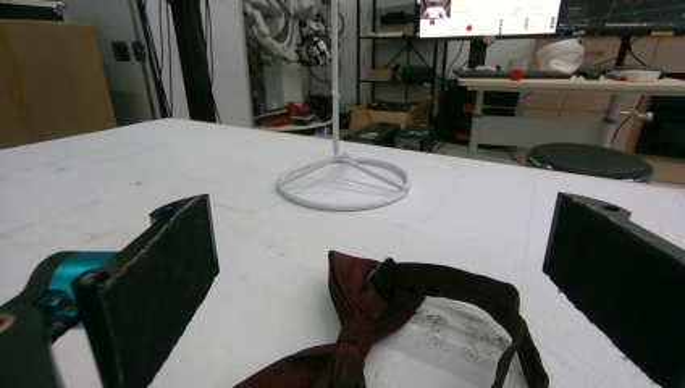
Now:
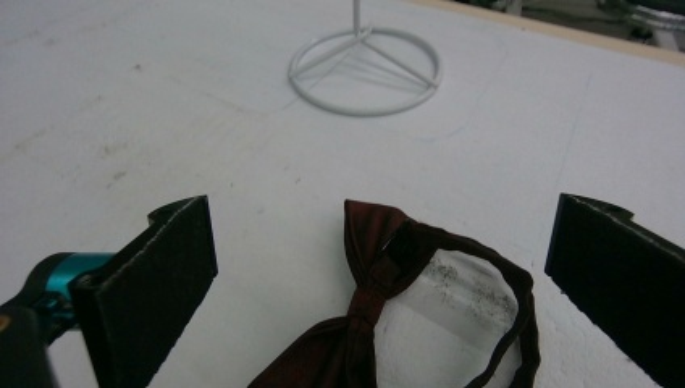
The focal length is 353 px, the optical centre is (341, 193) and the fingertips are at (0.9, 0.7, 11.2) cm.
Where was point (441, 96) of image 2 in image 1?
[411, 197]
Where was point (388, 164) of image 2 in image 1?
[368, 241]
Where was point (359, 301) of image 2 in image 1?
[346, 329]
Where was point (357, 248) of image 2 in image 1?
[343, 288]
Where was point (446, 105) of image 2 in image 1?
[417, 203]
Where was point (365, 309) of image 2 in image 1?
[353, 335]
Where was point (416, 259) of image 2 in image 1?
[402, 302]
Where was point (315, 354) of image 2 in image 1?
[300, 377]
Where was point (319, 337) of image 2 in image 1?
[304, 359]
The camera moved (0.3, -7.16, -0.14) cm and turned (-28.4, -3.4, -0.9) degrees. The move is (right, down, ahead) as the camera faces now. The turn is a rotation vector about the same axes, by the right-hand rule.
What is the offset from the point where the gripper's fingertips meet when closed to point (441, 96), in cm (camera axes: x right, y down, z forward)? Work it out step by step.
Same point in image 1: (411, 197)
Lens distortion: small
Without the rotation = (411, 197) rotated by (28.4, 3.4, 0.9) degrees = (446, 7)
Disparity in y = 7 - 96 = -89 px
Pixels from centre = 7 - 193 = -186 px
Depth = (focal length * move down - pixels from centre * move ahead) / disparity = (353 * (-7.16) - (-186) * (-0.14)) / (-89) = (-2527.48 - 26.04) / (-89) = -2553.52 / (-89) = 28.7 cm
Right of the camera = (x - centre x) * depth / focal length = (441 - 341) * 28.7 / 353 = 8.1 cm
Down from the camera = (y - centre y) * depth / focal length = (96 - 193) * 28.7 / 353 = -7.9 cm
Offset = (right, down, depth) - fingertips = (8.1, -7.9, 28.7) - (0.9, 0.7, 11.2) = (7.2, -8.6, 17.5) cm
Would the fingertips close on that exact spot? no
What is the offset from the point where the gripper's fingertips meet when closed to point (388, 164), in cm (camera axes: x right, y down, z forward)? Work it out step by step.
Same point in image 1: (368, 241)
Lens distortion: small
Without the rotation = (368, 241) rotated by (28.4, 3.4, 0.9) degrees = (393, 60)
Disparity in y = 60 - 164 = -104 px
Pixels from centre = 60 - 193 = -133 px
Depth = (focal length * move down - pixels from centre * move ahead) / disparity = (353 * (-7.16) - (-133) * (-0.14)) / (-104) = (-2527.48 - 18.62) / (-104) = -2546.1 / (-104) = 24.5 cm
Right of the camera = (x - centre x) * depth / focal length = (388 - 341) * 24.5 / 353 = 3.3 cm
Down from the camera = (y - centre y) * depth / focal length = (164 - 193) * 24.5 / 353 = -2.0 cm
Offset = (right, down, depth) - fingertips = (3.3, -2.0, 24.5) - (0.9, 0.7, 11.2) = (2.4, -2.7, 13.3) cm
Would the fingertips close on that exact spot? no
